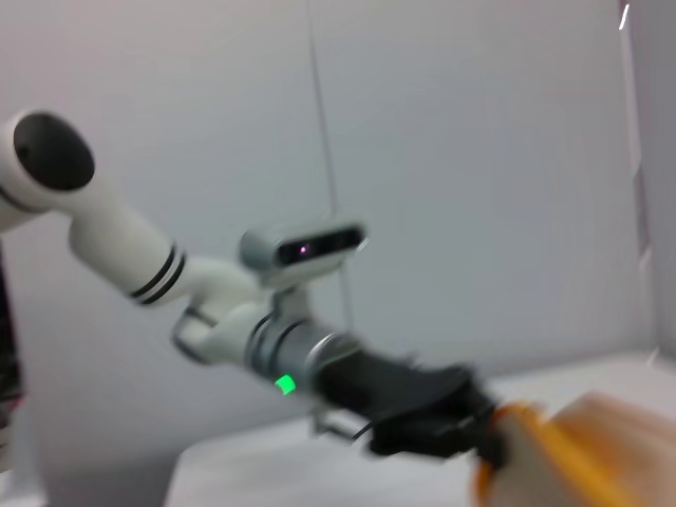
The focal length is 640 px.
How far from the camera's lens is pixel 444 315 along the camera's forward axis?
933 millimetres

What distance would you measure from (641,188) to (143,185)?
2.289 feet

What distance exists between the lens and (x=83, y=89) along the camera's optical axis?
82.0 cm

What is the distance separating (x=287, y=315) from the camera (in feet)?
1.953

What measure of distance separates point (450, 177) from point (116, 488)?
62.9 cm

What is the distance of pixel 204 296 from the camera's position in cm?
64.4

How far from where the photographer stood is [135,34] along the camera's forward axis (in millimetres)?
818

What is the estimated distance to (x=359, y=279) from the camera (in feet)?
2.978

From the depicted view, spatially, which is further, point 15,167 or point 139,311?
point 139,311

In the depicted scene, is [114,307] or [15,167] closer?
[15,167]

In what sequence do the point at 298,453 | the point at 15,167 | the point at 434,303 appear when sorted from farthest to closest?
1. the point at 434,303
2. the point at 298,453
3. the point at 15,167

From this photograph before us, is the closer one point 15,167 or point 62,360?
point 15,167

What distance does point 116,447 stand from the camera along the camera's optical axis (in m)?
0.876

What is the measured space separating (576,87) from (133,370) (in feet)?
2.376

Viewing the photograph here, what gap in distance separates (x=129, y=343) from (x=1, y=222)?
365 mm

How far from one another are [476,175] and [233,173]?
0.340 m

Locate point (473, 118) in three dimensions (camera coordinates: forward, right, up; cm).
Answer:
(89.4, 17.9, 19.0)

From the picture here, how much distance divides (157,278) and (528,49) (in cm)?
59.7

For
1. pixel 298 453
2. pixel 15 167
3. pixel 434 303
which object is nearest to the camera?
pixel 15 167

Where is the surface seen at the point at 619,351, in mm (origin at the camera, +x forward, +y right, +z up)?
(967, 411, -144)

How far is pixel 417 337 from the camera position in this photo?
0.931 meters

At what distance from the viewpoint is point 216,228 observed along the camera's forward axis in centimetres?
86.7

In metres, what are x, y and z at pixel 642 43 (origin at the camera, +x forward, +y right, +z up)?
(0.878, 0.404, 0.287)
